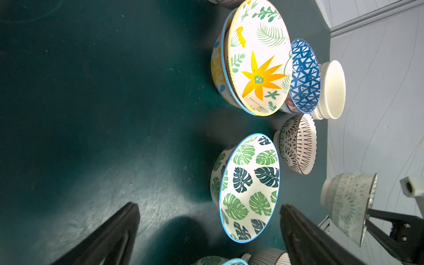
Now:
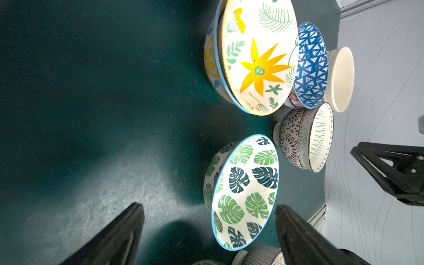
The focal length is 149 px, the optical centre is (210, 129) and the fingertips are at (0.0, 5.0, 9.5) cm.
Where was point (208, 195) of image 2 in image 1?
[216, 187]
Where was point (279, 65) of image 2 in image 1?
[276, 74]
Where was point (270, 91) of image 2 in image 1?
[269, 96]
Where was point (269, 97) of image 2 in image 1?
[268, 101]
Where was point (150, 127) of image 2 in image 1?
[164, 125]
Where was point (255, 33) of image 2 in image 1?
[254, 47]
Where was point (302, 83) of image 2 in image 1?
[298, 92]
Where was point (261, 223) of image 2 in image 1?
[265, 220]
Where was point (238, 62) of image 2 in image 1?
[240, 72]
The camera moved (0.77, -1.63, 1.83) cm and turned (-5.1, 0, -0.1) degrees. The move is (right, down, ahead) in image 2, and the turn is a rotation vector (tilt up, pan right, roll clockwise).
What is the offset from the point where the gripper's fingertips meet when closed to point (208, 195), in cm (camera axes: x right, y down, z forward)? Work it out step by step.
In image 1: (216, 187)
Lens distortion: small
Without the rotation = (216, 187) rotated by (5.1, 0, 0.1) degrees = (216, 172)
Shift in y = 172 - 195 = -23 px
Pixels from centre = 172 - 129 = 43 px
Depth = (focal length * move down - pixels from centre * move ahead) / shift = (149 * (-1.63) - 43 * 1.83) / (-23) = (-242.87 - 78.69) / (-23) = -321.56 / (-23) = 14.0 cm
Right of the camera ~ -0.2 cm
Down from the camera ~ 5.8 cm
Offset = (right, down, depth) - fingertips = (-0.2, 5.8, 14.0) - (0.0, 5.0, 9.5) = (-0.2, 0.8, 4.5) cm
Is that point where the fingertips would close? no
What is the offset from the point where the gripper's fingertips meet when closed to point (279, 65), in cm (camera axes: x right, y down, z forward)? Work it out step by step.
In image 1: (276, 74)
Lens distortion: small
Without the rotation = (276, 74) rotated by (5.1, 0, 0.1) degrees = (279, 58)
Shift in y = 58 - 65 = -7 px, too small to triangulate
Estimated depth ~ 18.4 cm
Right of the camera ~ 8.6 cm
Down from the camera ~ -7.4 cm
Offset = (right, down, depth) - fingertips = (8.6, -7.4, 18.4) - (0.0, 5.0, 9.5) = (8.6, -12.4, 8.9) cm
Is that point where the fingertips would close? no
